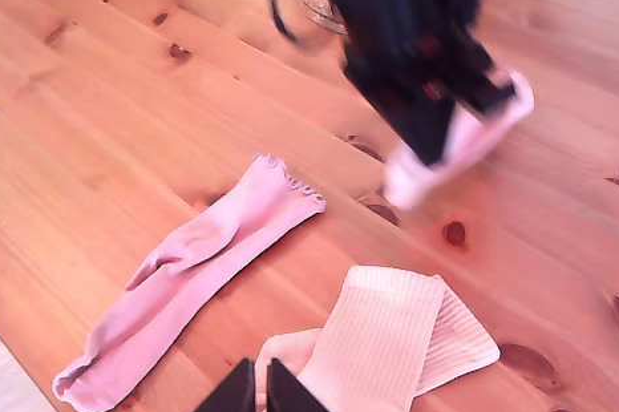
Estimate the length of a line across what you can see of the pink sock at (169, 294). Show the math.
Actual size ~ 24.1 cm
Edges: (60, 398), (291, 179)
Size in the image = sqrt((291 - 60)**2 + (398 - 179)**2) = 318 px
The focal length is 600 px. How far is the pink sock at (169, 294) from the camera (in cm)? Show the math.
Distance from the camera = focal length * actual size / size in the image = 600 * 24.1 / 318 = 45.5 cm
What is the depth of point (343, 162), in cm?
51.3
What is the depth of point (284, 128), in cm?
54.9
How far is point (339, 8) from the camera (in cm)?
30.4
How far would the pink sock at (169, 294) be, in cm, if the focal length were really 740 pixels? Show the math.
Distance from the camera = focal length * actual size / size in the image = 740 * 24.1 / 318 = 56.1 cm
